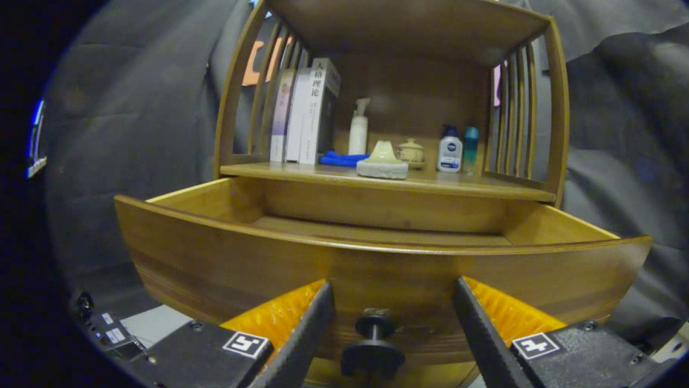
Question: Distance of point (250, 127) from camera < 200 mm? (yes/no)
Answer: no

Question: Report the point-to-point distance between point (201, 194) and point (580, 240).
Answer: about 493 mm

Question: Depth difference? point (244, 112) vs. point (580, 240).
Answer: about 884 mm

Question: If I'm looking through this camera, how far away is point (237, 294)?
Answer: about 164 mm

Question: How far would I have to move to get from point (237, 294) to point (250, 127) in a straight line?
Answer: about 400 mm

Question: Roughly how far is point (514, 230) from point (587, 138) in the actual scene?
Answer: about 742 mm

